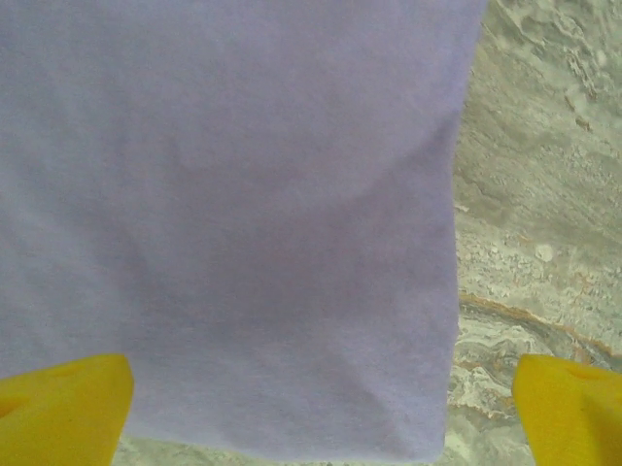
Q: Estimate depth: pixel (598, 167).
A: 22.1 cm
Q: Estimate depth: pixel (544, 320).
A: 20.8 cm
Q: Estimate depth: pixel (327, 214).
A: 16.0 cm
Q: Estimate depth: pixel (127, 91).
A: 15.2 cm
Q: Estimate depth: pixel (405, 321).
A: 15.5 cm
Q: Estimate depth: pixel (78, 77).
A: 14.9 cm
